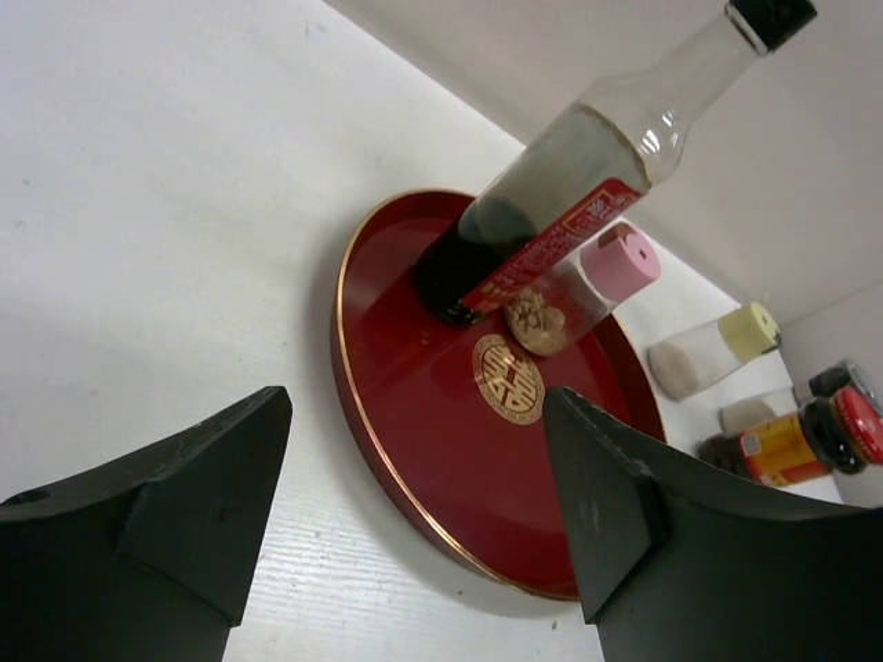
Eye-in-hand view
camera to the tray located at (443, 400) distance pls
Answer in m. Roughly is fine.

That's 0.34 m.

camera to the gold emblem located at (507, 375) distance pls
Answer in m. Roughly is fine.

That's 0.39 m.

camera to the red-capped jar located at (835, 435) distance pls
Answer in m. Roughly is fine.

That's 0.42 m.

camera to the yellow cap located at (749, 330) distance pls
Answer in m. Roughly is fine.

That's 0.47 m.

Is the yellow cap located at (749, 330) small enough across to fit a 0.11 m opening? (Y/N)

Y

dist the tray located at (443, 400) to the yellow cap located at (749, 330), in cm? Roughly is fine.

My estimate is 31 cm.

